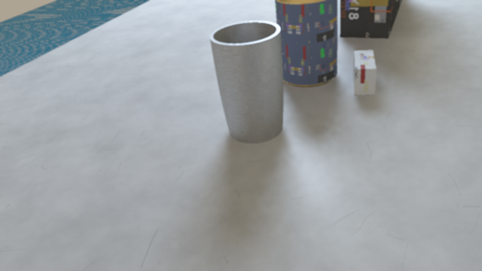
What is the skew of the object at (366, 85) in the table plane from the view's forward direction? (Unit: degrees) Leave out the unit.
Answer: 16
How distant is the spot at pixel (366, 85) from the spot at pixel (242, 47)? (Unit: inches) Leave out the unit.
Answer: 7.1
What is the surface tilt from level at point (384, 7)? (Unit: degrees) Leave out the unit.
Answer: 90
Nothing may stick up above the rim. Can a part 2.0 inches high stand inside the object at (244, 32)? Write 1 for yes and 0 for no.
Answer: 1
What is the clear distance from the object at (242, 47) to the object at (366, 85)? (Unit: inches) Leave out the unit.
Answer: 3.8
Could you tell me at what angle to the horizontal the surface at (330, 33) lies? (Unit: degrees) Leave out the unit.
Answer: 90
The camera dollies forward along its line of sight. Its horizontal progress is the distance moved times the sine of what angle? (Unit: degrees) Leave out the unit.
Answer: 58
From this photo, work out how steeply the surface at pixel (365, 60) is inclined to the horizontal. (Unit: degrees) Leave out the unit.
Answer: 0
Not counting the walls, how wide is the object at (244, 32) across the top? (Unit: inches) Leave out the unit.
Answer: 2.4
